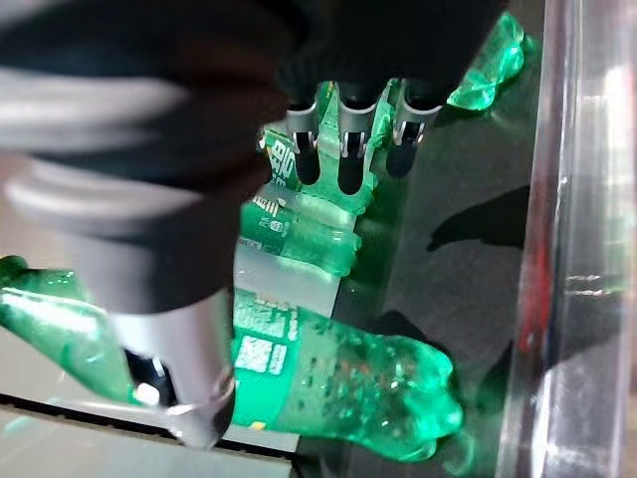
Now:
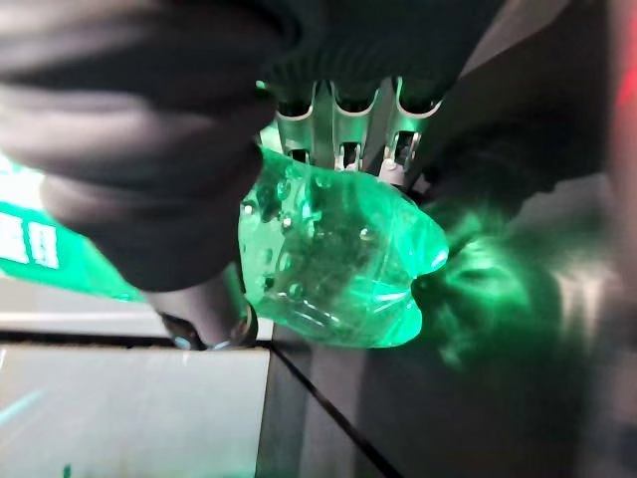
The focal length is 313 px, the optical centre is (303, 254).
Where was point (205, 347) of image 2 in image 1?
on the gripper
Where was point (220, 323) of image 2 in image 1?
on the gripper
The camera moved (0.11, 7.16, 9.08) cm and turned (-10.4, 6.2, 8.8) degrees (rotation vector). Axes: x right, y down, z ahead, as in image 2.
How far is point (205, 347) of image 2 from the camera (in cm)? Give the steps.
Same point in image 1: it moves with the camera, so can't triangulate
Estimated depth ≈ 9.4 cm
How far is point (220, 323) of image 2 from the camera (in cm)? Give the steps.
Same point in image 1: it moves with the camera, so can't triangulate
Estimated depth ≈ 8.6 cm
